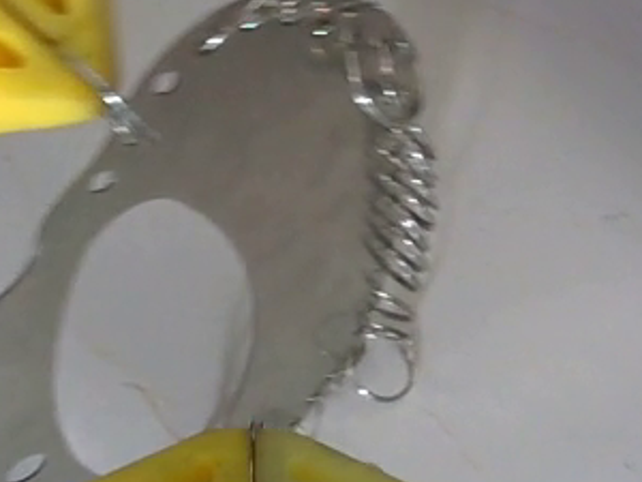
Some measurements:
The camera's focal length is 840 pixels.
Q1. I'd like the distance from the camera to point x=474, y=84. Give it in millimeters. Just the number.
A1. 307

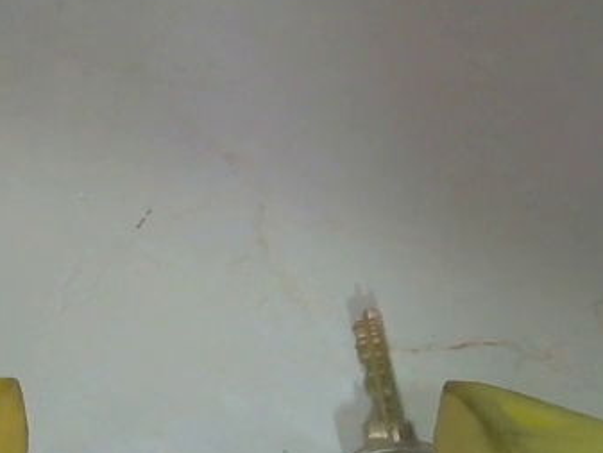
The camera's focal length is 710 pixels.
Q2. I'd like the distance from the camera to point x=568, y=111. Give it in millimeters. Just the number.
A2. 169

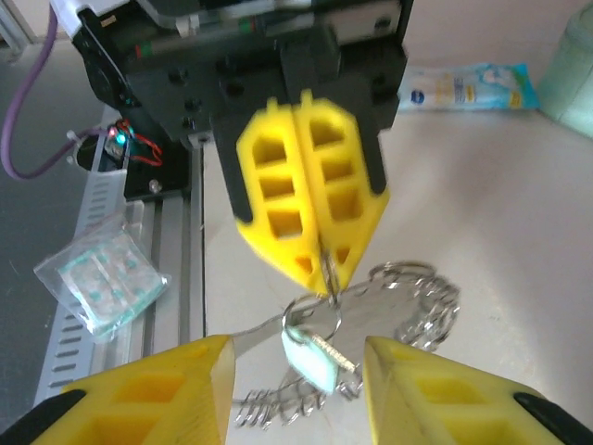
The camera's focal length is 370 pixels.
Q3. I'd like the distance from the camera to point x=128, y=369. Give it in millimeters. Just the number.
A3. 72

